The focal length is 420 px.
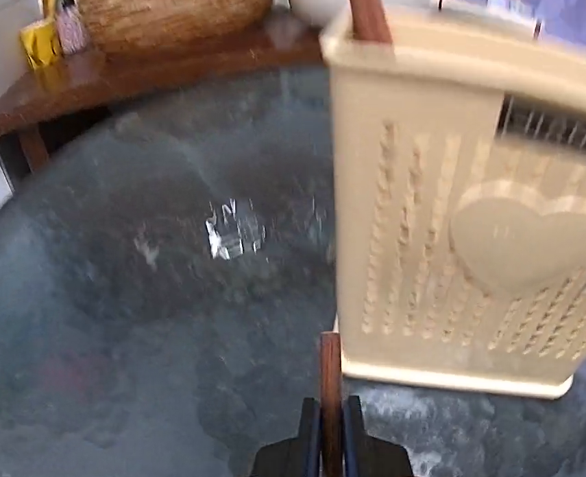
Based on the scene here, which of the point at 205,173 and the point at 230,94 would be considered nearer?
the point at 205,173

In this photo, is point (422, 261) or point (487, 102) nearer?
point (487, 102)

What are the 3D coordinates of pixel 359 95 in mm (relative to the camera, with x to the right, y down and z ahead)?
(17, -39, 109)

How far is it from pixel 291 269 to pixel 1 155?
2.487ft

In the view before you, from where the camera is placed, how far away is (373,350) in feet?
0.629

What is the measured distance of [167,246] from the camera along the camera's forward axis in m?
0.291

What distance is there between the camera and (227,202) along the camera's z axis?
32.5cm

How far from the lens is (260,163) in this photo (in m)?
0.368

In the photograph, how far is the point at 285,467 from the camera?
81 millimetres

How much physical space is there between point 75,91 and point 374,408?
674mm

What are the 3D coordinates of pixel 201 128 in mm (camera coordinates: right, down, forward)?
(-97, -118, 431)

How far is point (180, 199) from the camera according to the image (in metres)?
0.334

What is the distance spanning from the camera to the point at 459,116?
104mm

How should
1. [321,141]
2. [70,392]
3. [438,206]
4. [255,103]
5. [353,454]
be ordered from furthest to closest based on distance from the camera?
[255,103] → [321,141] → [70,392] → [438,206] → [353,454]

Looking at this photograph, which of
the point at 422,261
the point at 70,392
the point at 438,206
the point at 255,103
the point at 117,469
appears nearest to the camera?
the point at 438,206

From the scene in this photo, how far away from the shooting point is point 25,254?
29.9 centimetres

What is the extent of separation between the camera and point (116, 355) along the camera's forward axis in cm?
22.3

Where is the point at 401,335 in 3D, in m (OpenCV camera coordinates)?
(0.048, 0.043, 0.178)

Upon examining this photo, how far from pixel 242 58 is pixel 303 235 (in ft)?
1.499

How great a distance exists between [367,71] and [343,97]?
1.1cm

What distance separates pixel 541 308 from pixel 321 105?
1.208 feet

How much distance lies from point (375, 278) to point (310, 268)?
113mm

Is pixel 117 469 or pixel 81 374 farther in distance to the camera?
pixel 81 374
